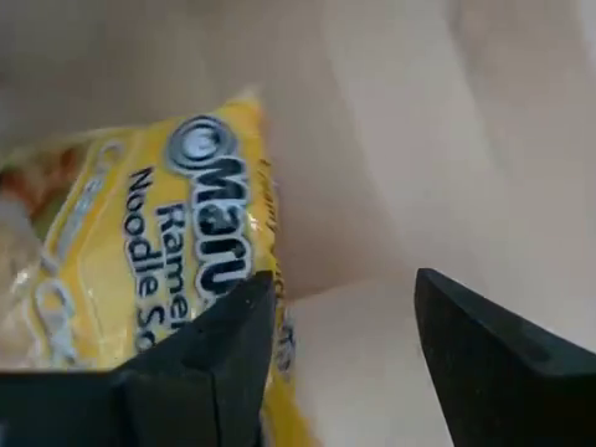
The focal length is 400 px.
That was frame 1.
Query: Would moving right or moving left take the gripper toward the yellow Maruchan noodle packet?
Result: left
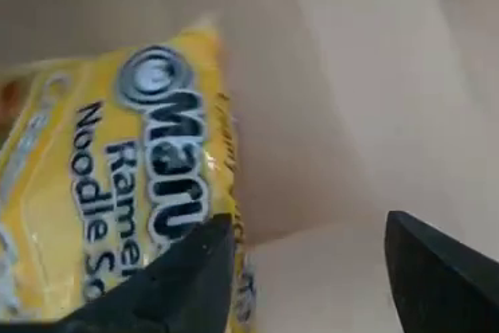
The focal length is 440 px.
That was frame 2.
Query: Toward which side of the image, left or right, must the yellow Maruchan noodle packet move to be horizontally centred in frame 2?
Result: right
